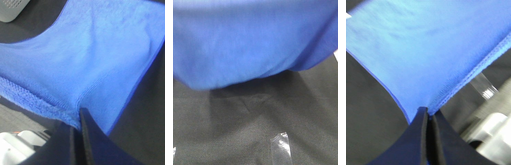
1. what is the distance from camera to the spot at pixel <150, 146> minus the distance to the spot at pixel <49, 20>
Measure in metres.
-0.137
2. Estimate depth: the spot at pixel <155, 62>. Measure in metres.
0.447
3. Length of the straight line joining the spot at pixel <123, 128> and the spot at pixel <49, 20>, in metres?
0.392
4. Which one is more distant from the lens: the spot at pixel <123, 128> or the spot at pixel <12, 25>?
spot at pixel <12, 25>
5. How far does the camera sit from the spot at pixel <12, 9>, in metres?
0.544
